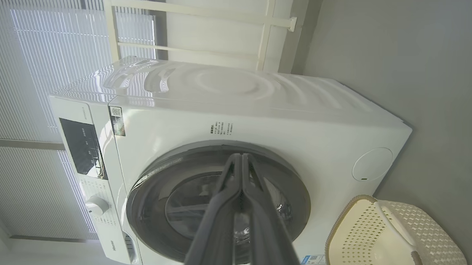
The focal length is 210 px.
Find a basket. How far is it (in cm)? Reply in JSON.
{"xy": [388, 240], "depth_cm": 52.3}
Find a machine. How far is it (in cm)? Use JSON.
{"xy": [261, 114], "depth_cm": 43.6}
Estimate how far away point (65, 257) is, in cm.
181.9
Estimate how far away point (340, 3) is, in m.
0.81
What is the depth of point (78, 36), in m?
1.13
